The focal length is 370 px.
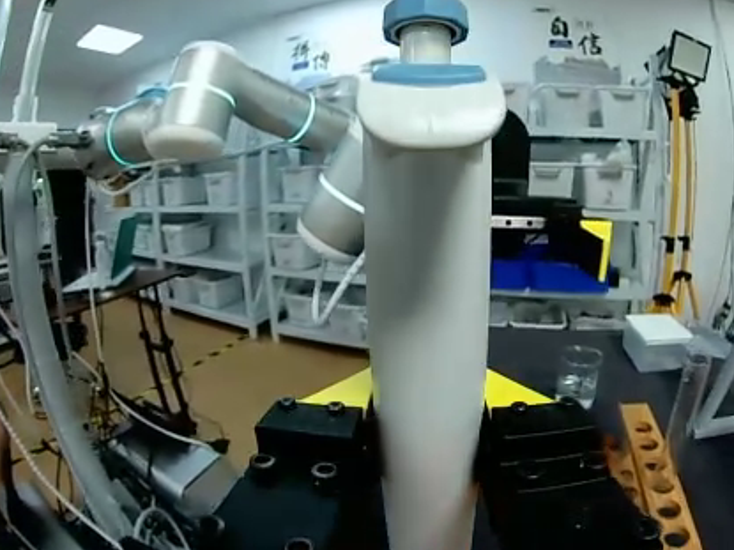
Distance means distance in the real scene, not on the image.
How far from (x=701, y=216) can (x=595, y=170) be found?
1.11 meters

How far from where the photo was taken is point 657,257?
1472 mm

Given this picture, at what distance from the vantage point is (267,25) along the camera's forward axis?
8.851ft

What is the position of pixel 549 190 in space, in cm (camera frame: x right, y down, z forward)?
(86.2, -39.8, 159.4)

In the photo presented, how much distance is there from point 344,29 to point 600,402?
292.5 centimetres

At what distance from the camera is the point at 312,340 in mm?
2622

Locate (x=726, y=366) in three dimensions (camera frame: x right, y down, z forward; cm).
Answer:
(43.0, 13.4, 29.0)

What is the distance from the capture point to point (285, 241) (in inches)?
92.84

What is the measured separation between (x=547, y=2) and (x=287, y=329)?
2.91 metres

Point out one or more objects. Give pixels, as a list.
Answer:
- beaker (577, 375)

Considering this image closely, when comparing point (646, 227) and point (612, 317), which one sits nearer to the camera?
point (646, 227)

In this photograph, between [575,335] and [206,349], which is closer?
[575,335]

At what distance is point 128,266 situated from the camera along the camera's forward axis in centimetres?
144.9

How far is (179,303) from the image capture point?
3.04 meters

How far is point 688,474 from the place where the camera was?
0.26 metres

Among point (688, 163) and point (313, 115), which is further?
point (688, 163)

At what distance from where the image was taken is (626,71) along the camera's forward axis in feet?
5.57

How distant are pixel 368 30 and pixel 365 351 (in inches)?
90.51
